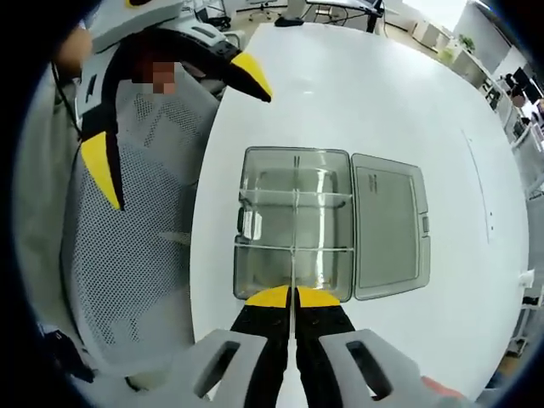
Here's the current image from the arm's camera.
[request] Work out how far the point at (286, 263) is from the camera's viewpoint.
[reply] 20.5 cm.
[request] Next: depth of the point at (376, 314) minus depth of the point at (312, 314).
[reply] 10.8 cm.
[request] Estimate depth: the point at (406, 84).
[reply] 28.8 cm.
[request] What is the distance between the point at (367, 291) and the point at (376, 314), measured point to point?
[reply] 6.5 cm.
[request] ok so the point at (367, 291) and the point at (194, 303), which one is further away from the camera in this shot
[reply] The point at (194, 303).
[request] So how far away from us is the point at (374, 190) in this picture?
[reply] 19.9 cm.
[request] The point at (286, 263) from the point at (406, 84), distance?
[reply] 48.0 cm.
